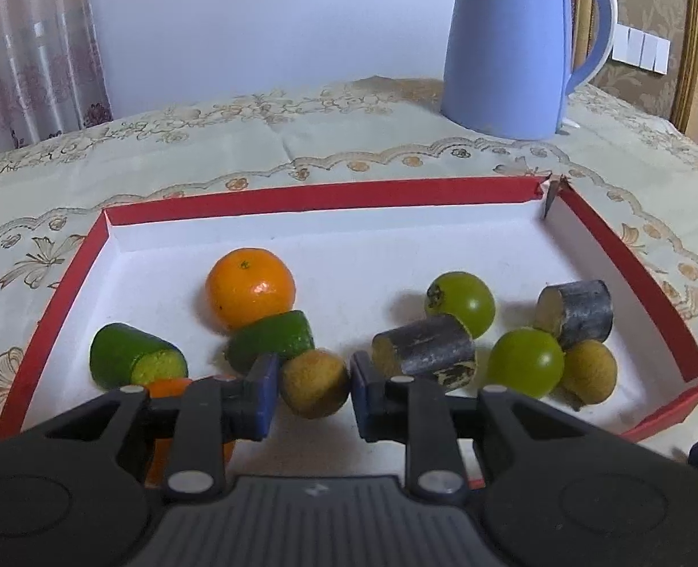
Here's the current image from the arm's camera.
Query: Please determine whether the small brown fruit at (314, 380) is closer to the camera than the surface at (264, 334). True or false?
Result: True.
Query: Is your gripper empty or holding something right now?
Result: It appears to be holding a small round brown item between its fingers.
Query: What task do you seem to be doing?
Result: You seem to be picking up or placing a small round brown item among the fruit and vegetable pieces in a shallow box.
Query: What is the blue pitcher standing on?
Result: It is standing on a table covered with a patterned cream tablecloth.
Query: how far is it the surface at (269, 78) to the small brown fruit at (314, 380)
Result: 104.5 centimetres.
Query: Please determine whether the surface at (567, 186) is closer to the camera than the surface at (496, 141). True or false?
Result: True.
